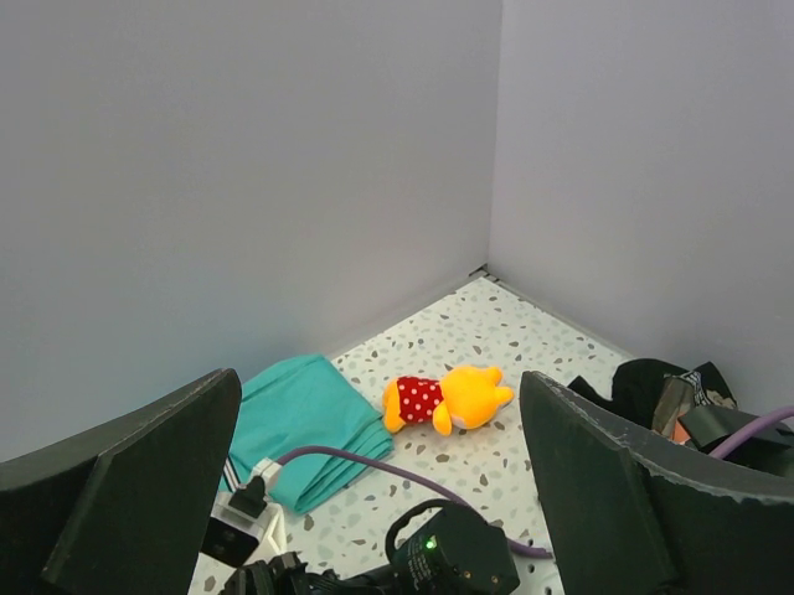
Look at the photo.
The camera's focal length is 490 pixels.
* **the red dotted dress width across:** 2.6 inches
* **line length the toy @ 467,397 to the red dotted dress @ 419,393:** 2.9 inches
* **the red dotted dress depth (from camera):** 30.0 inches
